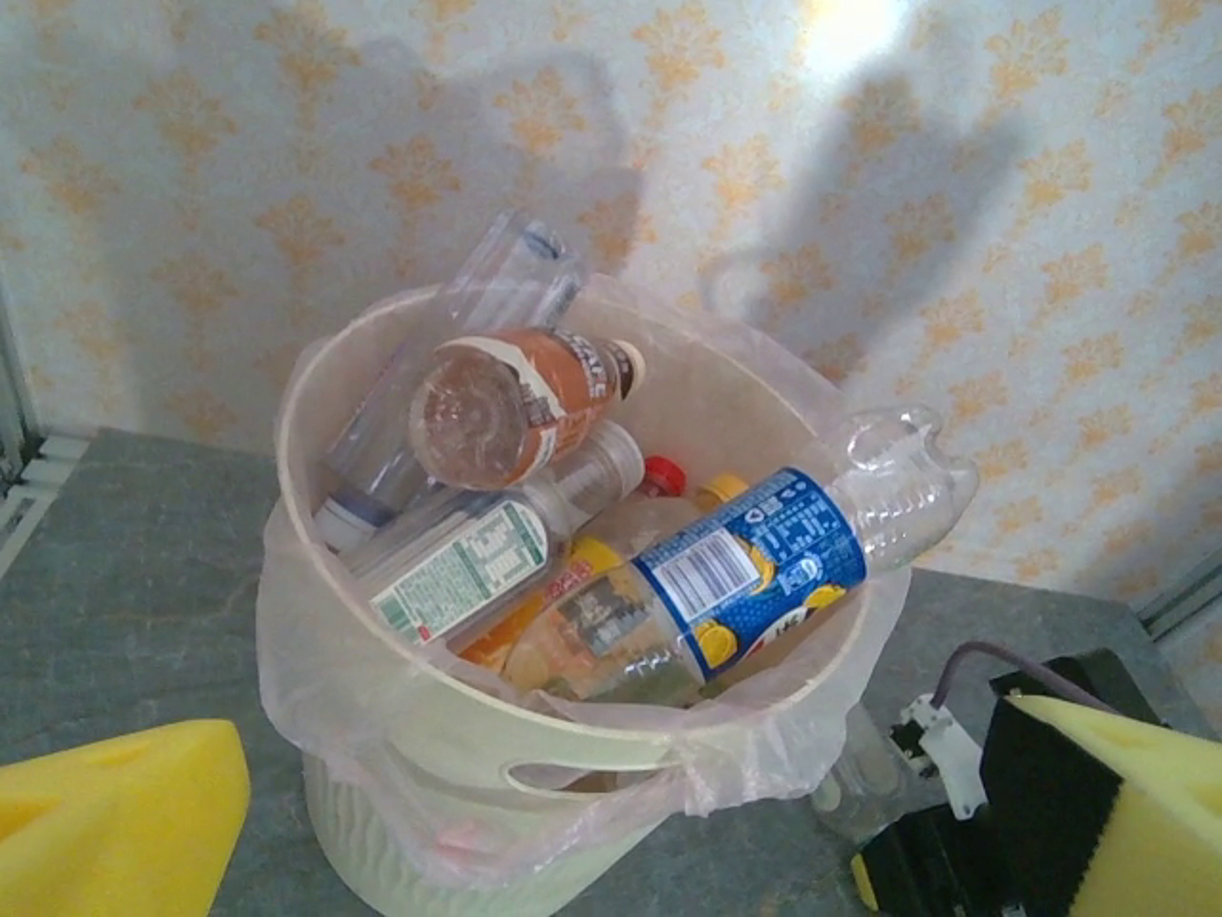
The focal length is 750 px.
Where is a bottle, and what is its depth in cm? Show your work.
Pixel: (663, 621)
Edges: (705, 517), (778, 634)
Size in the image = sqrt((778 - 705)**2 + (634 - 517)**2) = 138 px
Real size ~ 5.2 cm
Distance = focal length * real size / size in the image = 750 * 5.2 / 138 = 28.3 cm
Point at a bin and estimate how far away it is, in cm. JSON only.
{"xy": [426, 820], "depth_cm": 26.8}
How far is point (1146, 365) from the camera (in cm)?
64.6
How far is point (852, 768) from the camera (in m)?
0.571
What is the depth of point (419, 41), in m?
0.446
